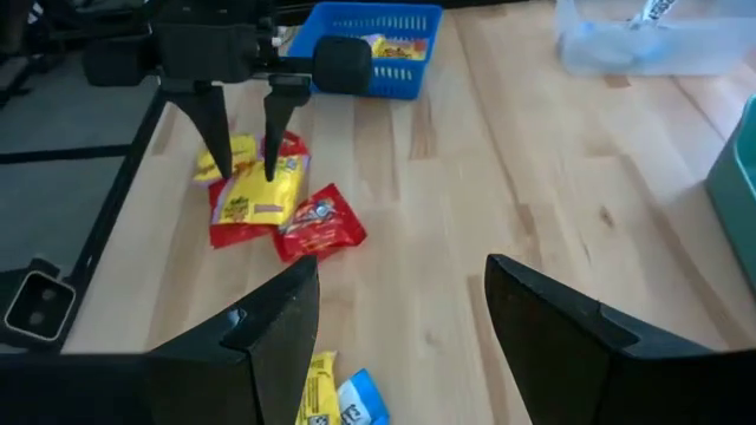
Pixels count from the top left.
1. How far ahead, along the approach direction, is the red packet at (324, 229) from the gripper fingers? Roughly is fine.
8 inches
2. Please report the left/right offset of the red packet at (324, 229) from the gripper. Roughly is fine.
left 2 inches
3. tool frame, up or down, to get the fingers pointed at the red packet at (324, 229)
down
